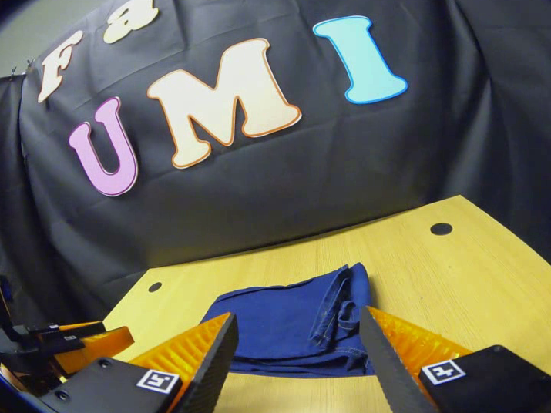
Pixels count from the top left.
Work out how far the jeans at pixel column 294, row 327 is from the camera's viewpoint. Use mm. 347 mm
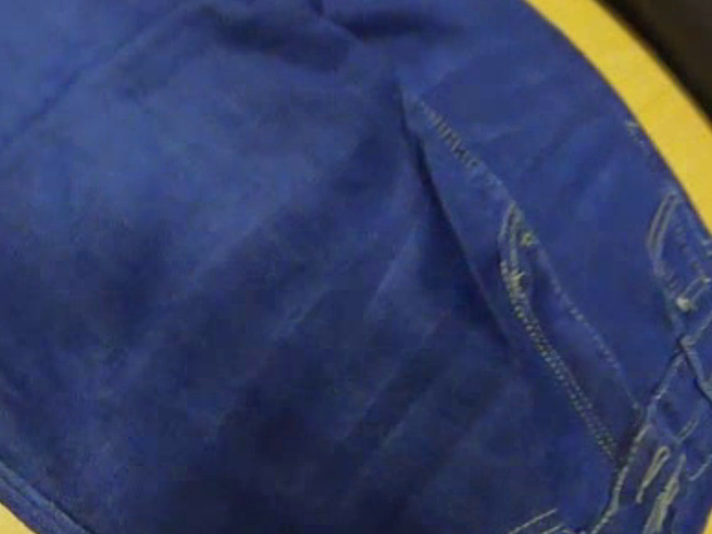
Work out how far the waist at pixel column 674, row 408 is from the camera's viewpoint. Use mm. 227 mm
